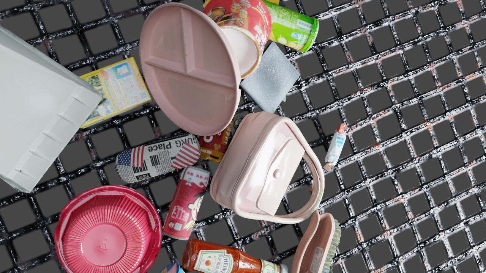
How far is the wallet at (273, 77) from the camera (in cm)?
69.0
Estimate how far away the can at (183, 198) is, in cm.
65.6
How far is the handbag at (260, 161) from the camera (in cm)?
67.0
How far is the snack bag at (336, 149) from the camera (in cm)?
72.7
